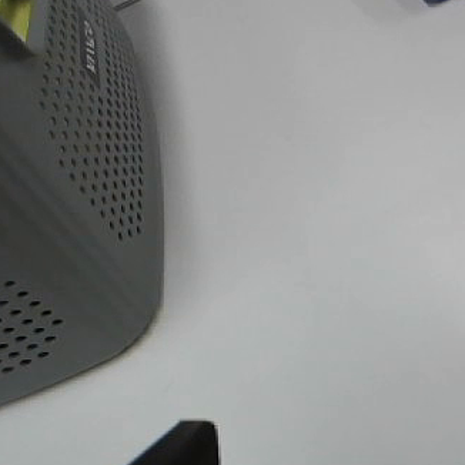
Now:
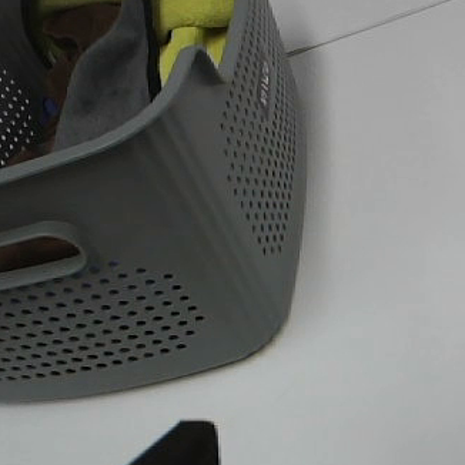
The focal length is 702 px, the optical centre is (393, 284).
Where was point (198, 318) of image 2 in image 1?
[56, 322]
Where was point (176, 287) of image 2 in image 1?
[22, 293]
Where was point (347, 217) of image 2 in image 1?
[210, 183]
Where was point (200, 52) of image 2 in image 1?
out of view
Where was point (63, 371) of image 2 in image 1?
out of view
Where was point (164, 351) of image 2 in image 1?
[24, 363]
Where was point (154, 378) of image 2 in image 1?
[20, 392]
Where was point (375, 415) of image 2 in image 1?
[271, 392]
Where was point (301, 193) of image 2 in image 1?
[155, 163]
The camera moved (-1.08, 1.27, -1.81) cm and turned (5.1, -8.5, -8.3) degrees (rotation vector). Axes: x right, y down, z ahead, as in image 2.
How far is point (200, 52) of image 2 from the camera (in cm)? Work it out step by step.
In image 1: out of view, so can't triangulate
Depth by eye ≈ 36.1 cm
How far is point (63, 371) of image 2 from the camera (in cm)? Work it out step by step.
In image 1: out of view, so can't triangulate
Depth by eye ≈ 44.4 cm
